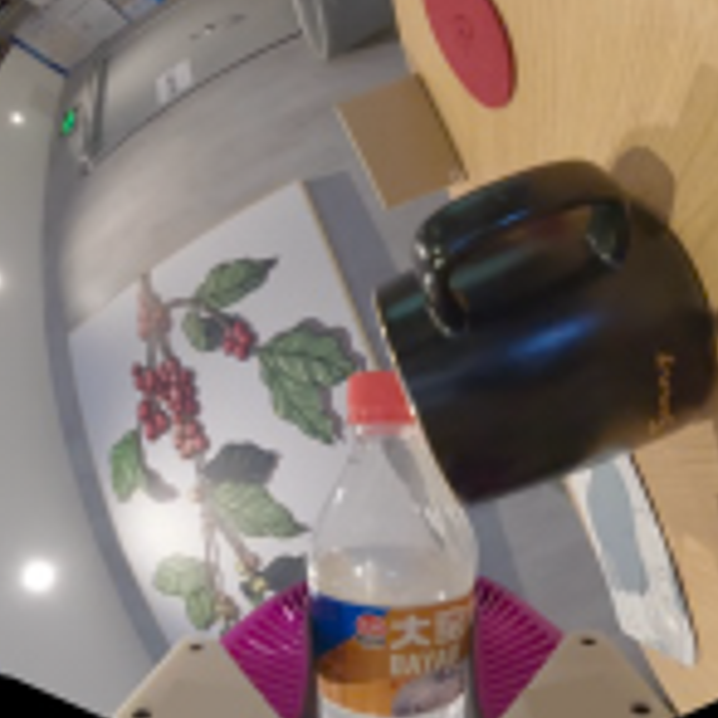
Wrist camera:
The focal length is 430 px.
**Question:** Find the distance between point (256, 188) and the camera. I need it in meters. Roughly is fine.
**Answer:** Point (256, 188) sits about 1.52 m away.

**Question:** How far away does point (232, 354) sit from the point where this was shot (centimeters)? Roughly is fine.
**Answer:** 138 cm.

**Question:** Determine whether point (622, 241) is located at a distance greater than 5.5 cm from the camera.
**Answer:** Yes

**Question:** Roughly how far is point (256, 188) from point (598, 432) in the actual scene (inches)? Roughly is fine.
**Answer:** I'd say 64 in.

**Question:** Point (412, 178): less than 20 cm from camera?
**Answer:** No

